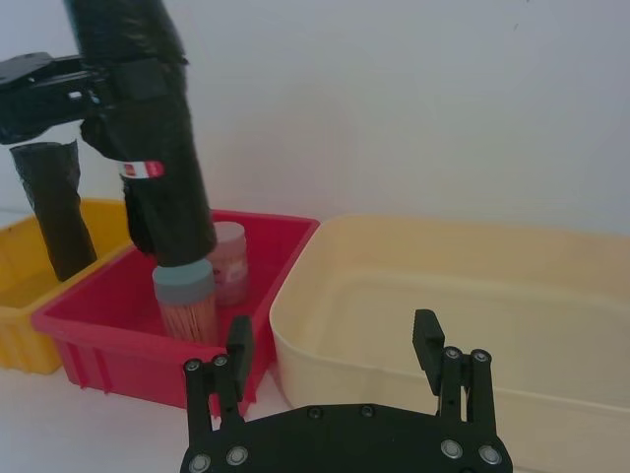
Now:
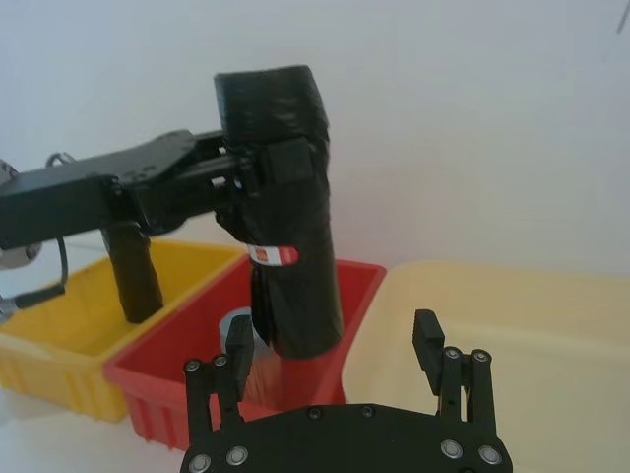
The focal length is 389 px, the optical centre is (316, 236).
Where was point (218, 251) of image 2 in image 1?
hidden
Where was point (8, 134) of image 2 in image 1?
out of view
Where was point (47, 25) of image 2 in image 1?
out of view
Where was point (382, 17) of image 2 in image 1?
out of view
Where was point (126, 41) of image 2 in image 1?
out of view
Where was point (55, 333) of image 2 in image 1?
out of view
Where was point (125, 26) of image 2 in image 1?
out of view
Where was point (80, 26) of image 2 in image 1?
out of view
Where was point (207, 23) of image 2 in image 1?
out of view
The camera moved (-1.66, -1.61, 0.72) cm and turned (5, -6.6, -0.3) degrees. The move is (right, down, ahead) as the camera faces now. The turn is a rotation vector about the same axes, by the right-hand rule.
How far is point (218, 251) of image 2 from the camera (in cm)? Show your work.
Match in image 1: hidden, so can't triangulate
Estimated depth ≈ 48.7 cm
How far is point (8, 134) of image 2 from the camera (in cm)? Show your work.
Match in image 1: out of view, so can't triangulate
Estimated depth ≈ 68.5 cm
